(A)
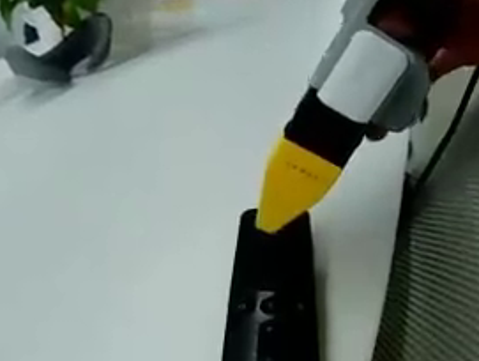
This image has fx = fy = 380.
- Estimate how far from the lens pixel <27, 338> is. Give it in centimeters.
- 15.4cm
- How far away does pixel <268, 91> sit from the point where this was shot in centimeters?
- 38.5cm
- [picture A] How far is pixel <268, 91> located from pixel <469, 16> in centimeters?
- 27.3cm
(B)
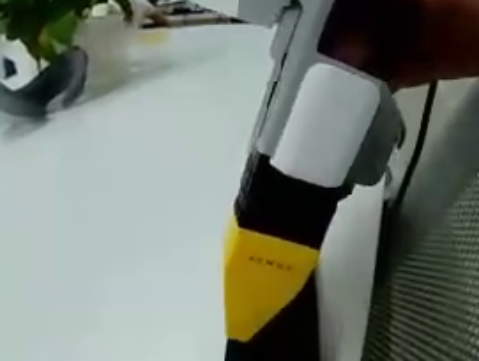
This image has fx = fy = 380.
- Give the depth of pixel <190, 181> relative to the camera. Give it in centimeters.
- 28.4cm
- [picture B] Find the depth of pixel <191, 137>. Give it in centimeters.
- 36.1cm
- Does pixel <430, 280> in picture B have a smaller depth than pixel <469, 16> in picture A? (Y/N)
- N
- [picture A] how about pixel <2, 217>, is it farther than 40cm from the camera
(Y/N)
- N
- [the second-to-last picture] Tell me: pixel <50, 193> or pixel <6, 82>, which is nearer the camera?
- Pixel <50, 193>
